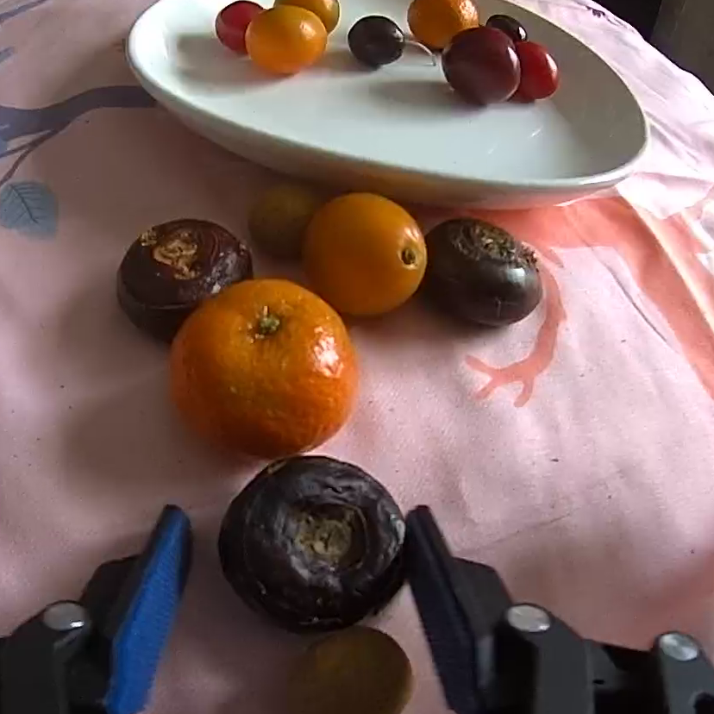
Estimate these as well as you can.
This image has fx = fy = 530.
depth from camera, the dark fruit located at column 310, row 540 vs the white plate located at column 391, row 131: closer
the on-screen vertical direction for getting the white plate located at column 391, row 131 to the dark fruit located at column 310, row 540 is down
